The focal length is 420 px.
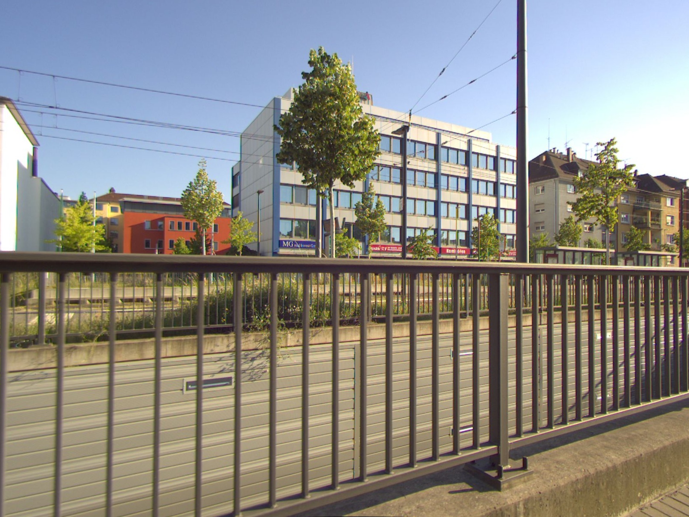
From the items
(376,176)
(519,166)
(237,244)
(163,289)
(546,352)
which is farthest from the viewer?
(376,176)

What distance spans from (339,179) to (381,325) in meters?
2.94

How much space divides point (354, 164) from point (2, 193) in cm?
3599

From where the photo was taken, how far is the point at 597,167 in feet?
44.9

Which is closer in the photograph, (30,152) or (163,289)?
(163,289)

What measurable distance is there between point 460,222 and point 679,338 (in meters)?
52.2

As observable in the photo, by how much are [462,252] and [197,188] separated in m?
39.5

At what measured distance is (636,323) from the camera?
279 centimetres

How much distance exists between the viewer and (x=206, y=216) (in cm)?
2162

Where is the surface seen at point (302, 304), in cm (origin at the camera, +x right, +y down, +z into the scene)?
(-76, 80, 770)

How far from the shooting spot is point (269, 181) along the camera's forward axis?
140 feet

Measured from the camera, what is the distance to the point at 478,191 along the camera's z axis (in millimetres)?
55342

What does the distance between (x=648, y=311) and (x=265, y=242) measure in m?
42.2

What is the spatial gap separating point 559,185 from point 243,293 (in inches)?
2614

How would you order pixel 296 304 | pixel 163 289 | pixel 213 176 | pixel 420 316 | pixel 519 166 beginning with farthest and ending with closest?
1. pixel 213 176
2. pixel 163 289
3. pixel 519 166
4. pixel 420 316
5. pixel 296 304

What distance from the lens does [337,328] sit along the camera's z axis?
741 cm

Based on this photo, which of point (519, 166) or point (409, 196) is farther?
point (409, 196)

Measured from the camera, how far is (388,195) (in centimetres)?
4873

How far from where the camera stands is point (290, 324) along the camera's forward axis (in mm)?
7293

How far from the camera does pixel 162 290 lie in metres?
16.7

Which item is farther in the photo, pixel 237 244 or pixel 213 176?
pixel 237 244

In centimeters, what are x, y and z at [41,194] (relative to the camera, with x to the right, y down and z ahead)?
(-3151, -634, 4535)

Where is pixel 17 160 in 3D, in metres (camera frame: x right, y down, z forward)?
(-28.49, -8.16, 38.04)
